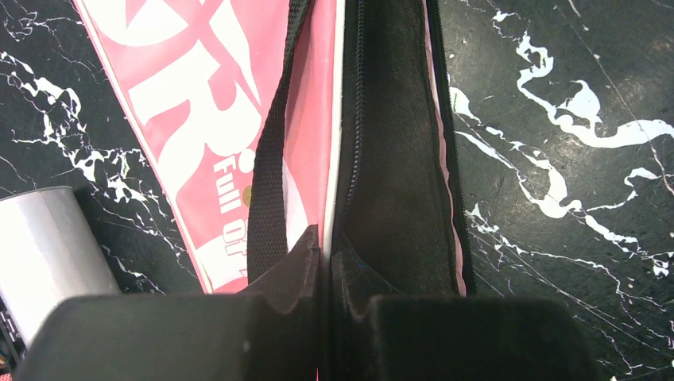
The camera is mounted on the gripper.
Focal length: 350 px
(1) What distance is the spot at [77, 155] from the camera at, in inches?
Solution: 11.0in
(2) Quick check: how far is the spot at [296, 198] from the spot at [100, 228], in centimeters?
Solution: 21.8cm
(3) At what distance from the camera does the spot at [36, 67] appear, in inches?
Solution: 10.8in
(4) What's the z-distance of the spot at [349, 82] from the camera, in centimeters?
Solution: 13.8cm
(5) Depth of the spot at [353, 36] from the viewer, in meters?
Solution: 0.140m
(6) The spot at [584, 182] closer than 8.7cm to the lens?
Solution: No
